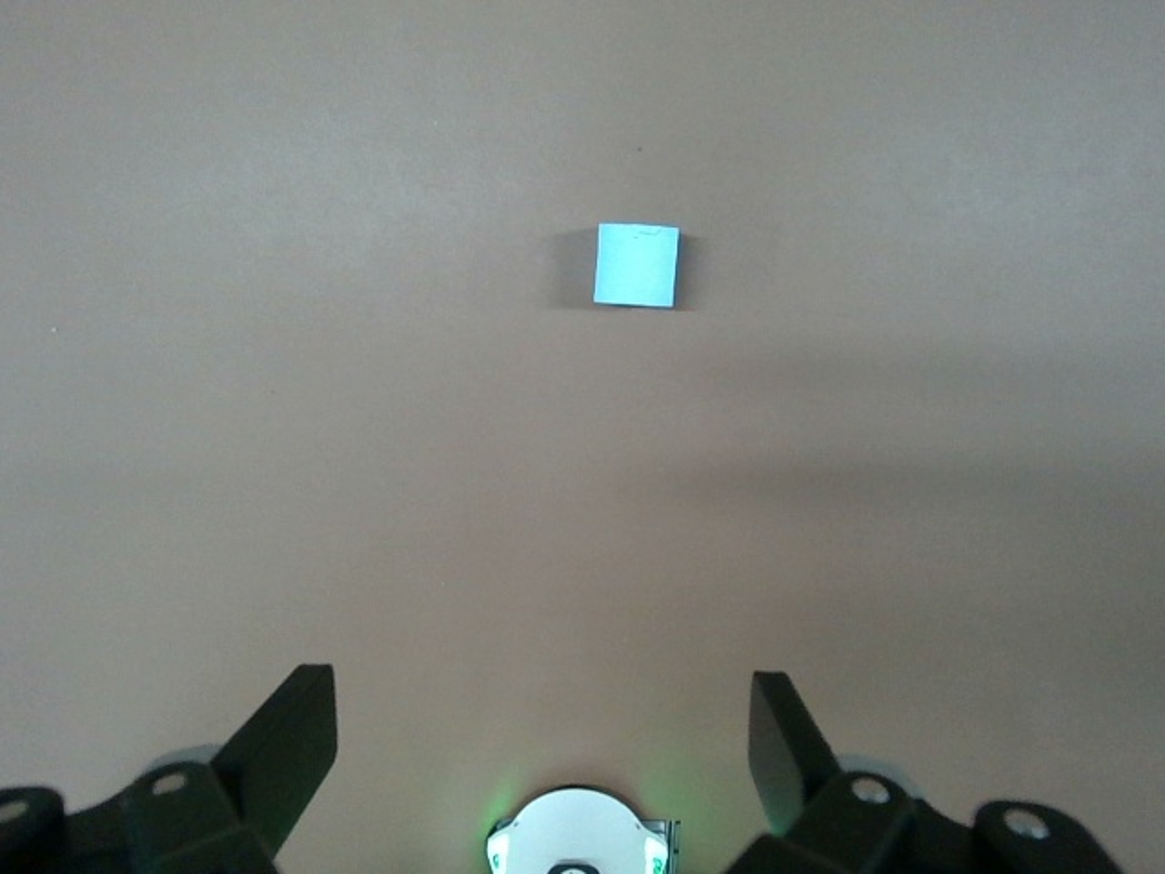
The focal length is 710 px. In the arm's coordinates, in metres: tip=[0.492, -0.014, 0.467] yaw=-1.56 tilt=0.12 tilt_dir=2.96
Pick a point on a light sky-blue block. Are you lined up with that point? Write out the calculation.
Light sky-blue block: pixel (638, 254)
Where the gripper would land: (589, 403)
Gap right in the image ≈ 0.041 m
Gap up in the image ≈ 0.125 m
Image right, in the arm's axes = (cos(yaw), sin(yaw)) = (cos(-1.56), sin(-1.56)) = (0.011, -1.000)
Image up, in the arm's axes = (-sin(yaw), cos(yaw)) = (1.000, 0.011)
Move = gap right * image right + gap up * image up = 0.041 * (0.011, -1.000) + 0.125 * (1.000, 0.011) = (0.125, -0.040) m
New position = tip + move = (0.492, -0.014) + (0.125, -0.040) = (0.617, -0.054) m
Distance to move = sqrt(0.125^2 + (-0.040)^2) = 0.131 m
Lined up (within 0.02 m)? 0.131 >= 0.02, so no
